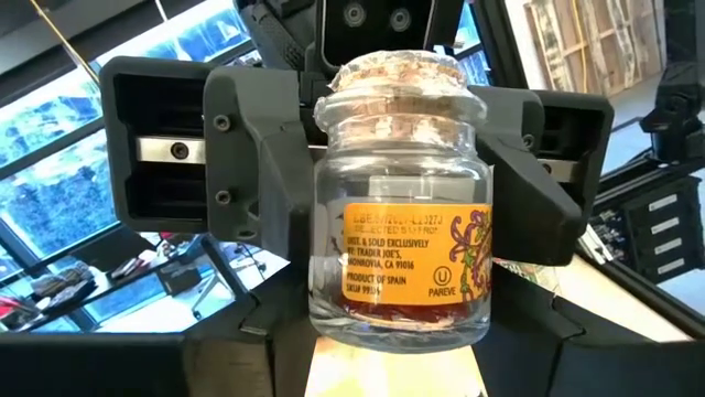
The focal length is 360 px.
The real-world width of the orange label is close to 1.8 centimetres.
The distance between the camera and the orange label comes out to 6.5 centimetres.
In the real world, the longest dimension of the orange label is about 2.9 centimetres.
